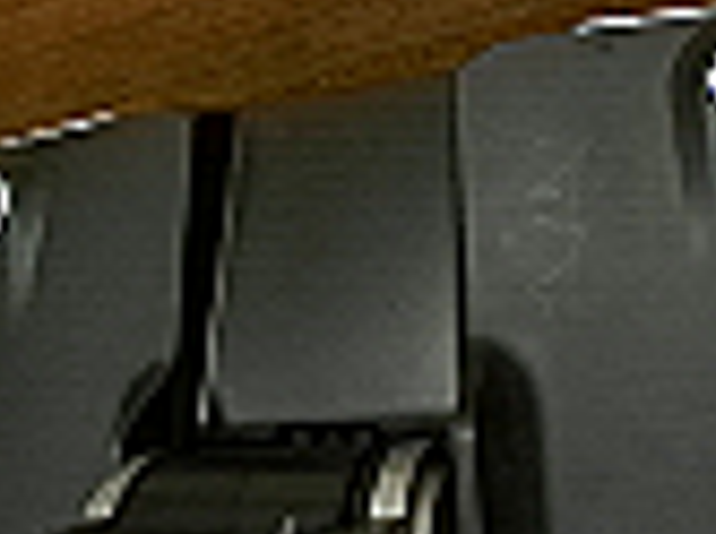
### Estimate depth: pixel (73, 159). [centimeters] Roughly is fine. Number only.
58

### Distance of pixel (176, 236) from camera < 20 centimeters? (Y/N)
N.

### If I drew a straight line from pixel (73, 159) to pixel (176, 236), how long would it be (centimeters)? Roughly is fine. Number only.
12

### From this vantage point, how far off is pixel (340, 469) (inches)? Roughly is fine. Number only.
14

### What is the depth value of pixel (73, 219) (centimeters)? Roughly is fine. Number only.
57

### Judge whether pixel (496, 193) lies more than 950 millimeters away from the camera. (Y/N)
N.

